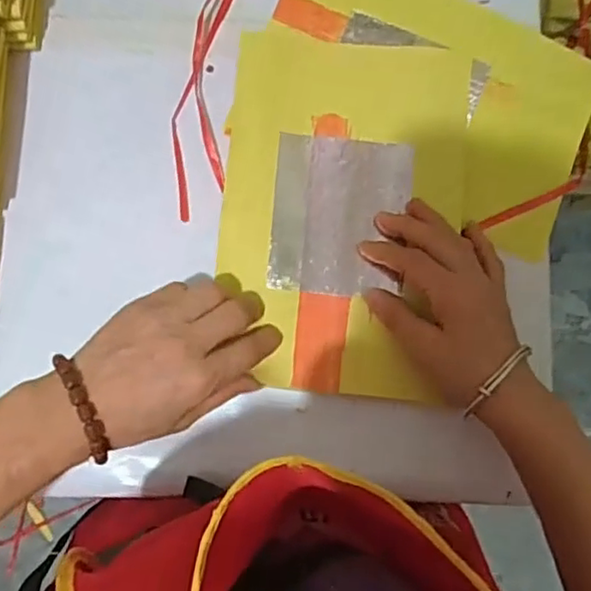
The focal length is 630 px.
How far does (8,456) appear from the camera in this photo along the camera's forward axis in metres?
0.306

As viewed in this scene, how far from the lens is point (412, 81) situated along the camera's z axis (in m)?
0.429

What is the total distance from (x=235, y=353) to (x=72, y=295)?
139mm

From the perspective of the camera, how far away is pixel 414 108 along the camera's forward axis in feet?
1.397

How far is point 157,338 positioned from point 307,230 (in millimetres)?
131

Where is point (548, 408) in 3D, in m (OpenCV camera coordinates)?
(0.142, 0.063, 0.354)

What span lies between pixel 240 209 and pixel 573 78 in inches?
9.55

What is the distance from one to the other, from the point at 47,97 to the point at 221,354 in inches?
9.00

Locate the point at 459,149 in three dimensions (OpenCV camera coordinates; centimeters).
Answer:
(10.9, -9.7, 42.2)

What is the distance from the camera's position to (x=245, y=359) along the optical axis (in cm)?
36.0

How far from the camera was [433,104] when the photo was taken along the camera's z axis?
42.7cm

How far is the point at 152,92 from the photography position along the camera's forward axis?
43.3 cm

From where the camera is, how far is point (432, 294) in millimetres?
374

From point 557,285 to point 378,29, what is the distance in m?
1.098

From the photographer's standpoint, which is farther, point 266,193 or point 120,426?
point 266,193

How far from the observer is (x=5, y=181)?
1.398 ft

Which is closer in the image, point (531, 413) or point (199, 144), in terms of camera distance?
point (531, 413)

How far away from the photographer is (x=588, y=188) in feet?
4.085

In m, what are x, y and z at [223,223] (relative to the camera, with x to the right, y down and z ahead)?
(-0.046, -0.047, 0.411)

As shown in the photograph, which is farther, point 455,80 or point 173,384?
point 455,80
